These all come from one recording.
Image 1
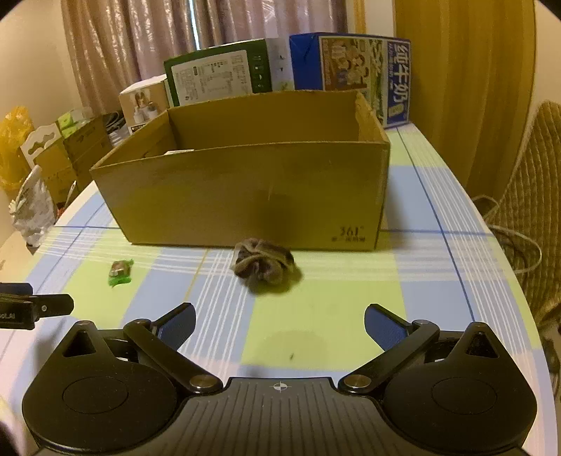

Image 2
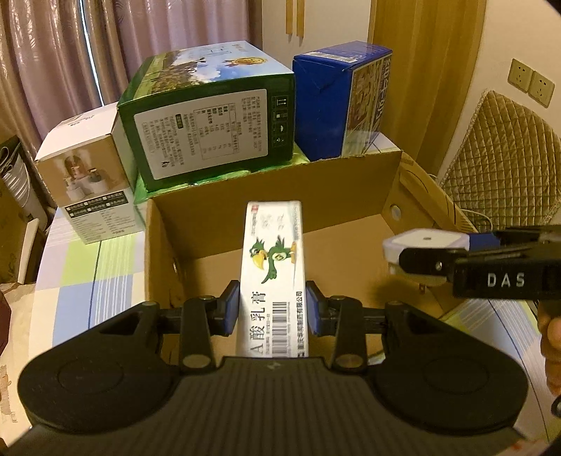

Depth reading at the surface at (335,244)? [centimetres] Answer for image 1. 28.3 cm
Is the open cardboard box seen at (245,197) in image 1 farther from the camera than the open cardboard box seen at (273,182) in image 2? no
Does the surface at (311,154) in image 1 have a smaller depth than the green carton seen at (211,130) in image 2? yes
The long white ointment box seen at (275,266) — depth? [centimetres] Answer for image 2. 15.5 cm
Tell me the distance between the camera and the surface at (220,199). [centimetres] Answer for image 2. 29.3 cm
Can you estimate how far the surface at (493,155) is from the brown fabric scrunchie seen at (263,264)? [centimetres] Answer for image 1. 86.0 cm
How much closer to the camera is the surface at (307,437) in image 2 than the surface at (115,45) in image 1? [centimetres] 100.0 cm
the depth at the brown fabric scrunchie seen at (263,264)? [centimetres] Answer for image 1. 24.2 cm
